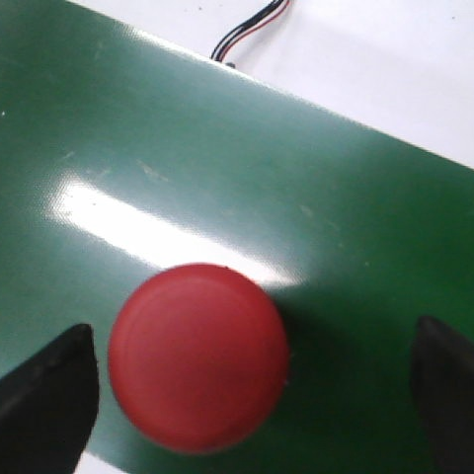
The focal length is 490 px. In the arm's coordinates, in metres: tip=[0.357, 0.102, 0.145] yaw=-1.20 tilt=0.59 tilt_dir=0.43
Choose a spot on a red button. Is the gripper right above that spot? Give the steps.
Red button: pixel (198, 355)
Where the gripper would land: (264, 359)
Gap right in the picture ≈ -0.013 m
Gap up in the picture ≈ 0.002 m
Picture right, in the arm's axes = (cos(yaw), sin(yaw)) = (cos(-1.20), sin(-1.20)) = (0.362, -0.932)
Picture up, in the arm's axes = (-sin(yaw), cos(yaw)) = (0.932, 0.362)
Move = gap right × picture right + gap up × picture up = -0.013 × (0.362, -0.932) + 0.002 × (0.932, 0.362) = (-0.003, 0.013) m
Goal = tip + move = (0.357, 0.102) + (-0.003, 0.013) = (0.354, 0.115) m
Length of the move = √((-0.003)² + 0.013²) = 0.013 m
Lined up (within 0.02 m)? 0.013 < 0.02, so yes
